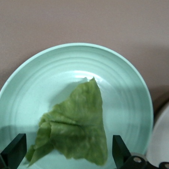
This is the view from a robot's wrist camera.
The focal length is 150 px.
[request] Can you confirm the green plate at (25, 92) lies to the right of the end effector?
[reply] No.
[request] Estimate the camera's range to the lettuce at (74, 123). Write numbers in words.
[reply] One hundred seventy-seven millimetres.
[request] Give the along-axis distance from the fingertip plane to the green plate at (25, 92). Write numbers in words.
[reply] Fourteen millimetres.
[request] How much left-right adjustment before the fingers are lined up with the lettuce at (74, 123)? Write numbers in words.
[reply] Five millimetres right.
